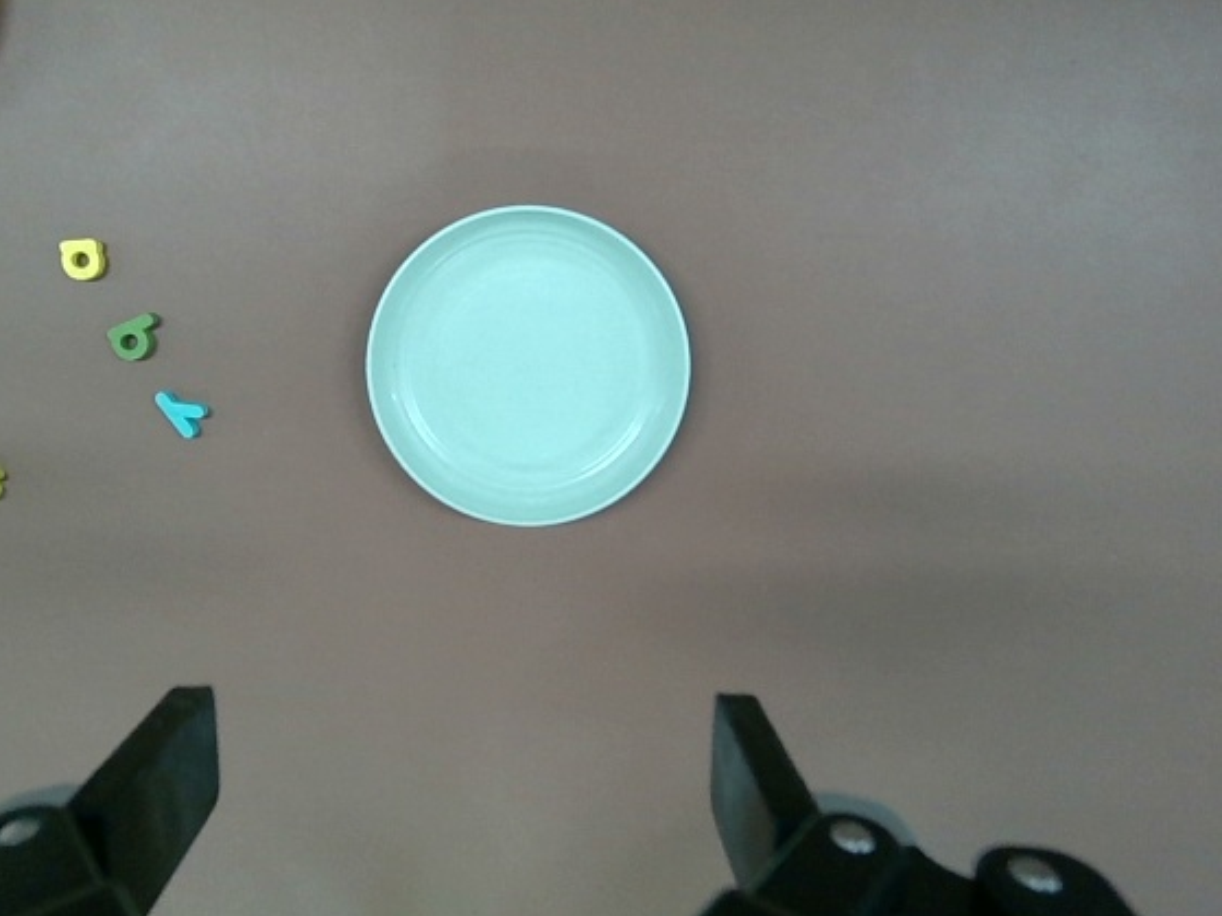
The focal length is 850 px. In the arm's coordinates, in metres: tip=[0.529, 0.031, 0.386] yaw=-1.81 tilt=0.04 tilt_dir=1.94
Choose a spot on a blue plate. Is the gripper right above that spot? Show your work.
Blue plate: pixel (530, 361)
Going straight down, the gripper lands at: (527, 412)
Error right in the picture ≈ 0.002 m
Error up in the picture ≈ 0.032 m
Picture right, in the arm's axes = (cos(yaw), sin(yaw)) = (cos(-1.81), sin(-1.81)) = (-0.237, -0.972)
Picture up, in the arm's axes = (-sin(yaw), cos(yaw)) = (0.972, -0.237)
Move = error right * picture right + error up * picture up = 0.002 * (-0.237, -0.972) + 0.032 * (0.972, -0.237) = (0.031, -0.010) m
Goal = tip + move = (0.529, 0.031) + (0.031, -0.010) = (0.560, 0.021) m
Distance to move = sqrt(0.031^2 + (-0.010)^2) = 0.033 m
Lined up (within 0.02 m)? 0.033 >= 0.02, so no
